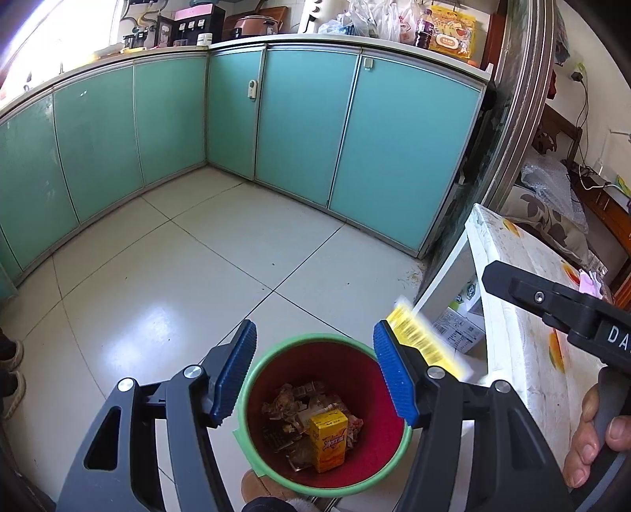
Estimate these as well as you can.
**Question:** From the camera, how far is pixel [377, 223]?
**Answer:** 93.6 cm

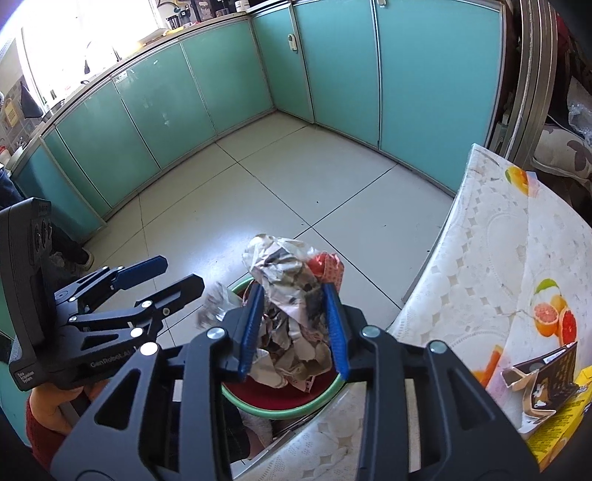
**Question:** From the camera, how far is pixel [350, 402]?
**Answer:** 9.7 cm

